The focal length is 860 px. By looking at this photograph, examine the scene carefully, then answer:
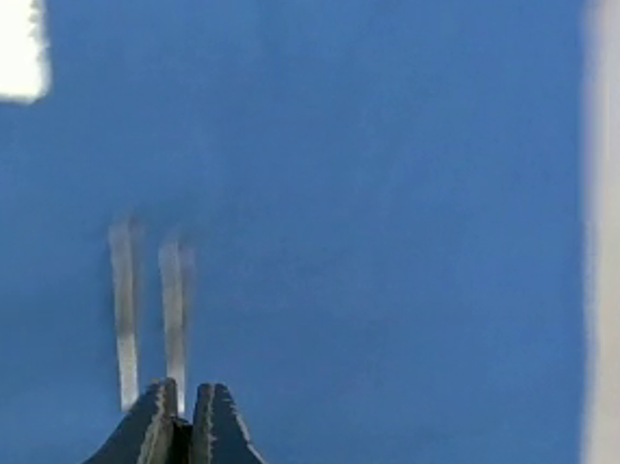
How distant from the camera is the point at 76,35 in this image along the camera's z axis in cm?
47.8

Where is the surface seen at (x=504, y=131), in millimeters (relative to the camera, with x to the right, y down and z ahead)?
(156, -81, 722)

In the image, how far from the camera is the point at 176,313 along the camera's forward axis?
510 mm

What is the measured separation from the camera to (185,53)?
1.724ft

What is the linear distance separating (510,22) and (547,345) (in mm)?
272

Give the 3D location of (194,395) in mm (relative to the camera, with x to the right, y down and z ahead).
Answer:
(-73, 102, 524)

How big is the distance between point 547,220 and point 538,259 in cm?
3.5

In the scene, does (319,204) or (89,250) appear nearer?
(89,250)

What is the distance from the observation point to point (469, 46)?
2.290 ft

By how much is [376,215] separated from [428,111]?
9.8cm

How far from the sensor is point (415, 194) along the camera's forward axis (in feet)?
2.14

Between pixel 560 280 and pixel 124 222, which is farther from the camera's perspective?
pixel 560 280

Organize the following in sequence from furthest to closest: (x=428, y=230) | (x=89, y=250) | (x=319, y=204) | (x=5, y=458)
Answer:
(x=428, y=230)
(x=319, y=204)
(x=89, y=250)
(x=5, y=458)

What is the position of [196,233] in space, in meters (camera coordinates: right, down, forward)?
(-0.071, 0.001, 0.523)

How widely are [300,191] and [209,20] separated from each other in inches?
4.93

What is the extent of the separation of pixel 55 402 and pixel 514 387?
1.329 ft

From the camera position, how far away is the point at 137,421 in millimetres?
117

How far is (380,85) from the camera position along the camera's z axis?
2.074 ft

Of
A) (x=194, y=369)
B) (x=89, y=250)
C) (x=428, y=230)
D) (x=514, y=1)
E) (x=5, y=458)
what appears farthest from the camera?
(x=514, y=1)

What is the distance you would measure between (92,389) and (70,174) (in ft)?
0.40

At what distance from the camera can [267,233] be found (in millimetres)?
558

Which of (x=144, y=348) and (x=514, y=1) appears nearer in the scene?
(x=144, y=348)

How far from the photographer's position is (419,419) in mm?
641
